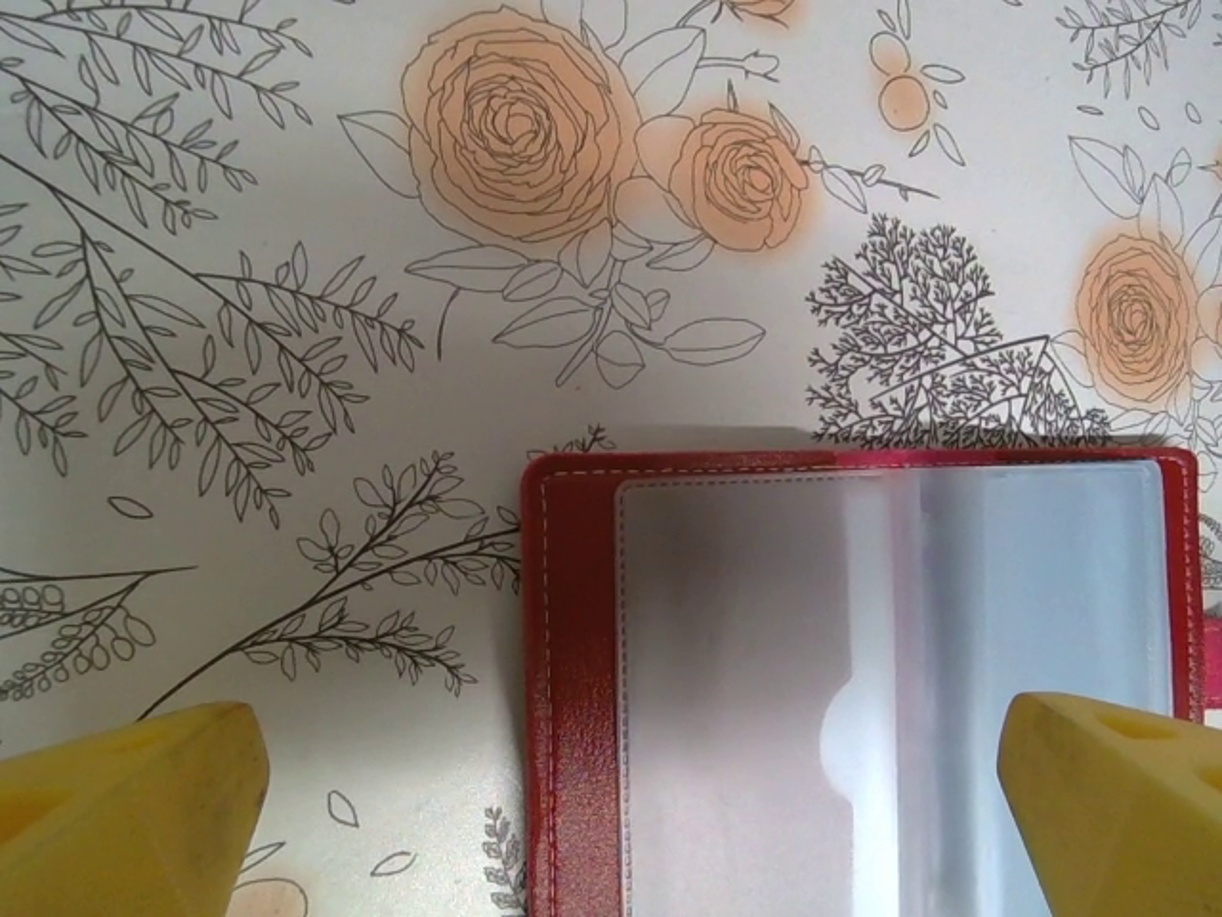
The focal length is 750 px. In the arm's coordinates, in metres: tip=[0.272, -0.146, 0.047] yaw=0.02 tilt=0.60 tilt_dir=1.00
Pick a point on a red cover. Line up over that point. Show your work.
Red cover: pixel (569, 558)
Spot straight below the gripper: (569, 680)
Gap right in the image: about 0.000 m
Gap up in the image: about 0.020 m
Image right, in the arm's axes = (cos(yaw), sin(yaw)) = (cos(0.02), sin(0.02)) = (1.000, 0.020)
Image up, in the arm's axes = (-sin(yaw), cos(yaw)) = (-0.020, 1.000)
Move = gap right * image right + gap up * image up = 0.000 * (1.000, 0.020) + 0.020 * (-0.020, 1.000) = (0.000, 0.020) m
New position = tip + move = (0.272, -0.146) + (0.000, 0.020) = (0.272, -0.126) m
Distance to move = sqrt(0.000^2 + 0.020^2) = 0.02000 m
Lined up to begin with (within 0.02 m)? 0.02000 >= 0.02, so no
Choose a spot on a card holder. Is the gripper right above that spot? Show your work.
Card holder: pixel (783, 650)
Spot straight below the gripper: (569, 680)
Gap right in the image: about 0.041 m
Gap up in the image: about 0.001 m
Image right, in the arm's axes = (cos(yaw), sin(yaw)) = (cos(0.02), sin(0.02)) = (1.000, 0.020)
Image up, in the arm's axes = (-sin(yaw), cos(yaw)) = (-0.020, 1.000)
Move = gap right * image right + gap up * image up = 0.041 * (1.000, 0.020) + 0.001 * (-0.020, 1.000) = (0.041, 0.002) m
New position = tip + move = (0.272, -0.146) + (0.041, 0.002) = (0.313, -0.144) m
Distance to move = sqrt(0.041^2 + 0.002^2) = 0.041 m
Lined up (within 0.02 m)? 0.041 >= 0.02, so no
